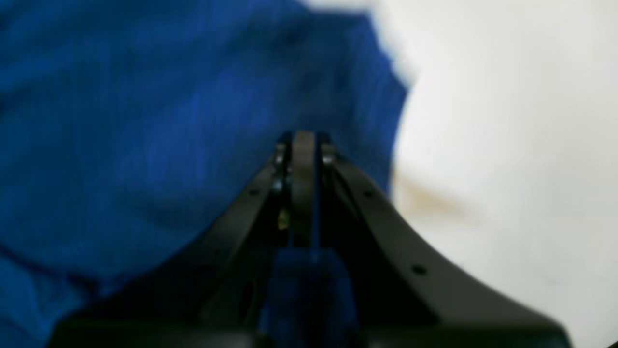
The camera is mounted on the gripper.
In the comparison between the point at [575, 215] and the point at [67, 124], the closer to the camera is the point at [67, 124].
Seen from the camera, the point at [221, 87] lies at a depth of 142 millimetres.
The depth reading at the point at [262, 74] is 143 millimetres.
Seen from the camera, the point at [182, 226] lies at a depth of 147 millimetres.
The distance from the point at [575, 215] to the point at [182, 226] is 248 millimetres.
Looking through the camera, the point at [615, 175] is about 173 millimetres away.
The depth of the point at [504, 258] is 169 millimetres.
